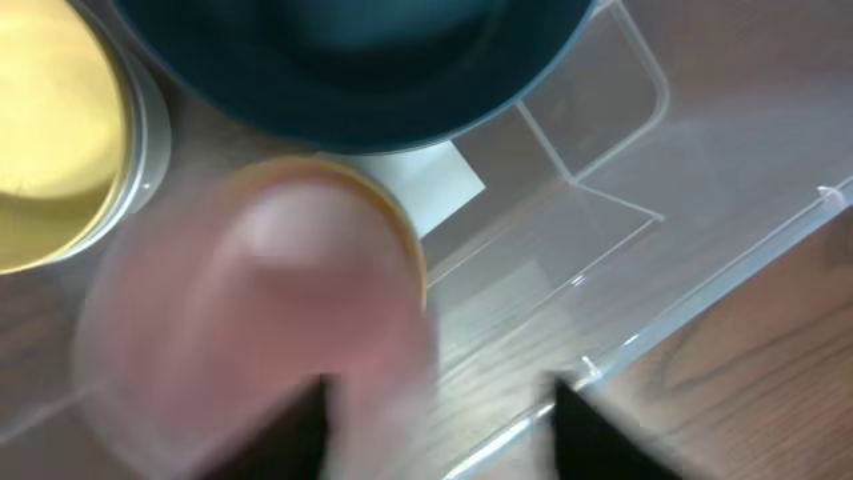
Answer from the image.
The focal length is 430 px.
horizontal and vertical end effector correction for the blue bowl near (356, 75):
Left: 3.3 centimetres / up: 5.3 centimetres.
up/down move to align with the yellow bowl near (63, 98) (tool frame):
Up: 4.5 centimetres.
fingers to the blue bowl near (356, 75) forward along the gripper's axis:
14.0 centimetres.
the yellow bowl near (63, 98) lateral displacement relative to the gripper:
Left: 16.6 centimetres.
